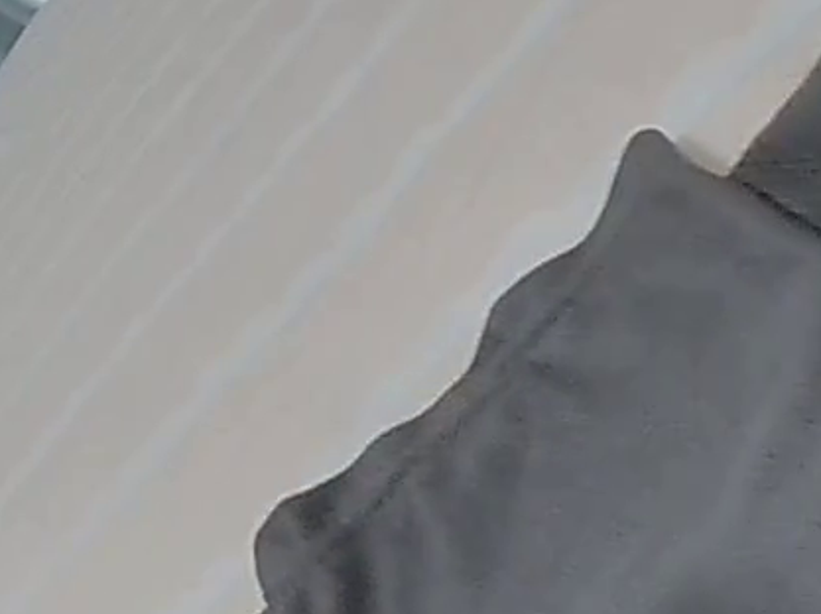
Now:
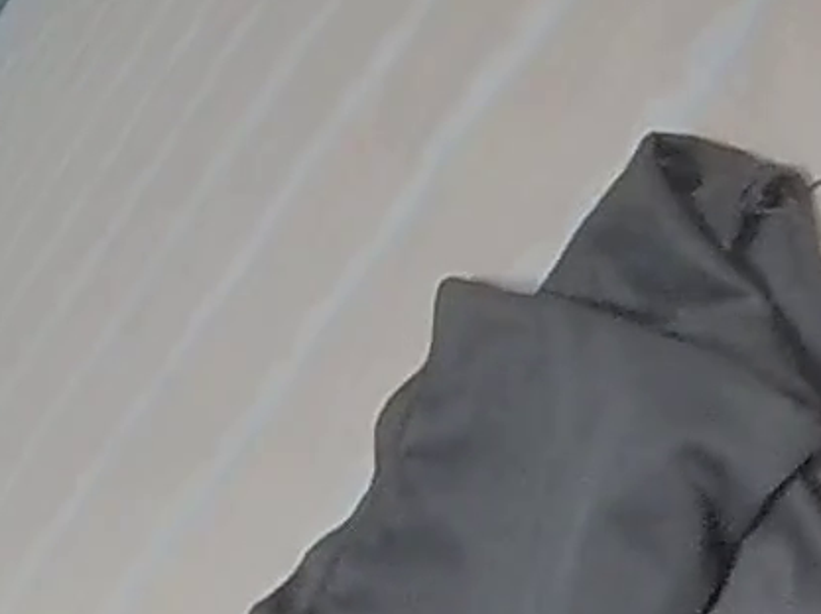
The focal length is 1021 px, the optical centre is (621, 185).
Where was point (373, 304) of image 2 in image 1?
[495, 121]
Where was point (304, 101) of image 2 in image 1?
out of view
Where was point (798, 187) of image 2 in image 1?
out of view
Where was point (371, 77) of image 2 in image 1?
out of view
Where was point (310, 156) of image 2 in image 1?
out of view
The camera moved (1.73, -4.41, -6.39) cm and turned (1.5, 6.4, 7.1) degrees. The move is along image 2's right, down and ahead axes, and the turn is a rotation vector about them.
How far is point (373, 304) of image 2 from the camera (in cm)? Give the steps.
In image 1: (495, 121)
Lens distortion: small
With the camera's turn undone = (495, 121) rotated by (-1.5, -6.4, -7.1) degrees = (372, 170)
Disparity in y = 170 - 304 = -134 px
Pixels from centre = 170 - 185 = -15 px
Depth = (focal length · move down - pixels from centre · move ahead) / disparity = (1021 · (-4.41) - (-15) · (-6.39)) / (-134) = (-4502.61 - 95.85) / (-134) = -4598.46 / (-134) = 34.3 cm
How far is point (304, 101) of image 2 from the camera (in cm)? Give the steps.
In image 1: out of view, so can't triangulate
Estimated depth ≈ 43.9 cm
